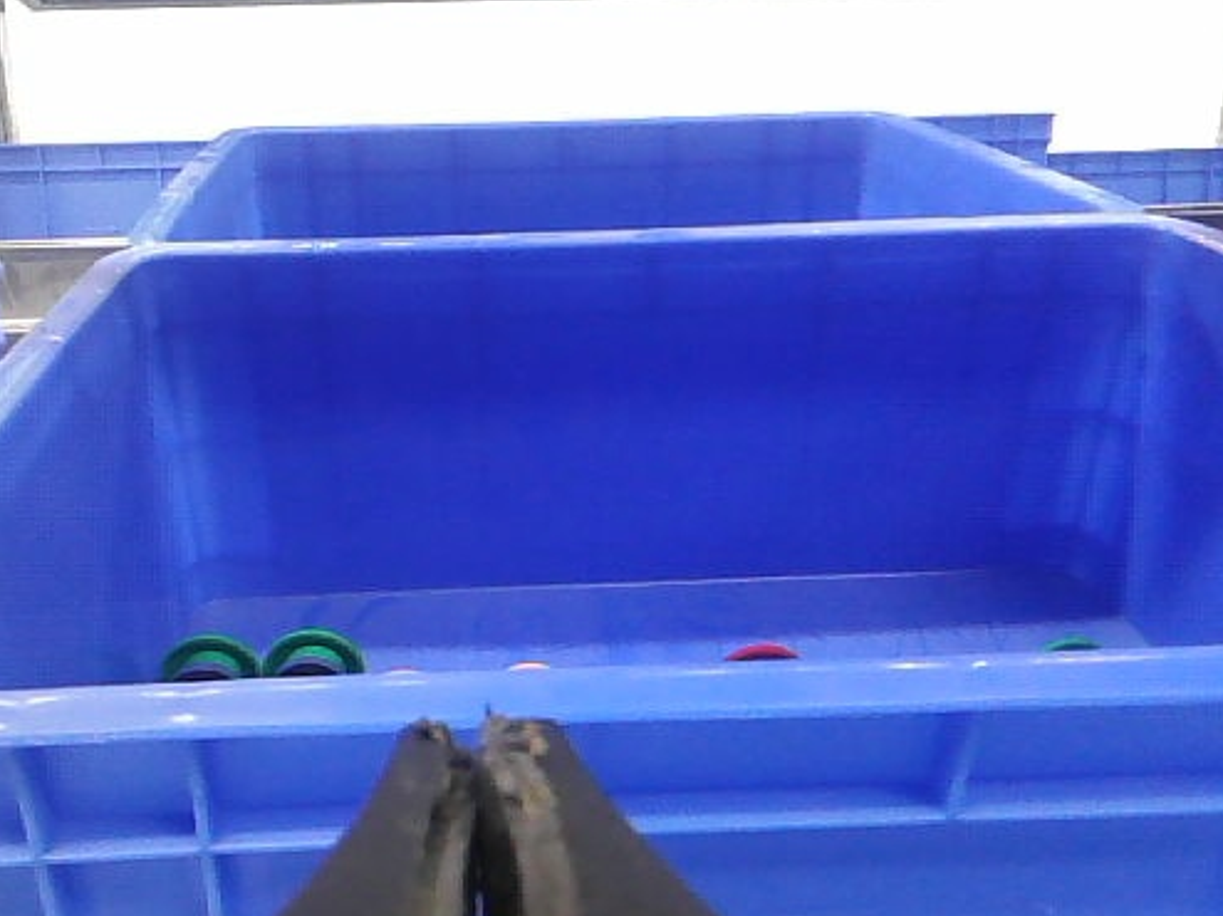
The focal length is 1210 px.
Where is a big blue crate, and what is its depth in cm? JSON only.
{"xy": [479, 179], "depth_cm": 80.6}
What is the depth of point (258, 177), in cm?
79.9
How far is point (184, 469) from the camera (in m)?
0.513
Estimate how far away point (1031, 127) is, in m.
1.549
